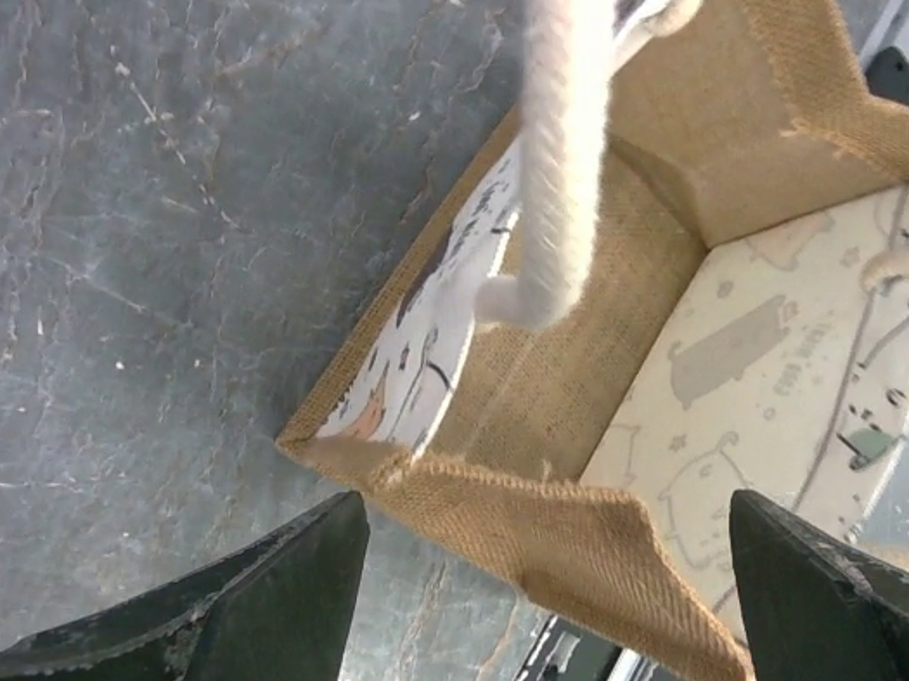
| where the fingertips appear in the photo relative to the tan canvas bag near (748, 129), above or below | below |
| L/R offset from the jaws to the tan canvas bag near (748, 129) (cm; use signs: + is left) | -7.7 |
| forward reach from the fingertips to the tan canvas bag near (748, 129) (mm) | 162 |
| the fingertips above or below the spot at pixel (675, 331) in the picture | below |
